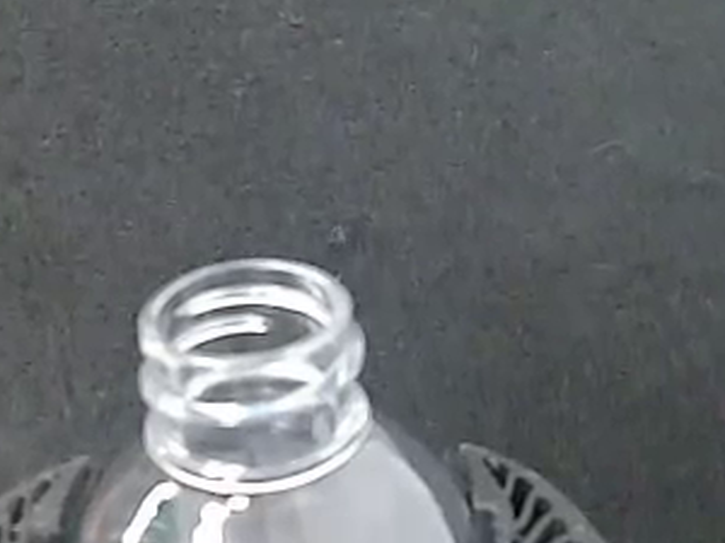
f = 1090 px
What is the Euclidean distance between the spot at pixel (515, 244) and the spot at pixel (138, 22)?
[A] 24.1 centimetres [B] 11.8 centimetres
[B]
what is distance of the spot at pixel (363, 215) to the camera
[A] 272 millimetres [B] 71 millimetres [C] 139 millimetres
[A]
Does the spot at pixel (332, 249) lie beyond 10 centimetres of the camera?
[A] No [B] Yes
[B]
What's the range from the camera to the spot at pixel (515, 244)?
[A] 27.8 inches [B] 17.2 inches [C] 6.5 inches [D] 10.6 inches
[D]
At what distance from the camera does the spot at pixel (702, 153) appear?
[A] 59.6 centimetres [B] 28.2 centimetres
[B]
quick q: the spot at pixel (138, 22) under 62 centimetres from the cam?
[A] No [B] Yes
[B]
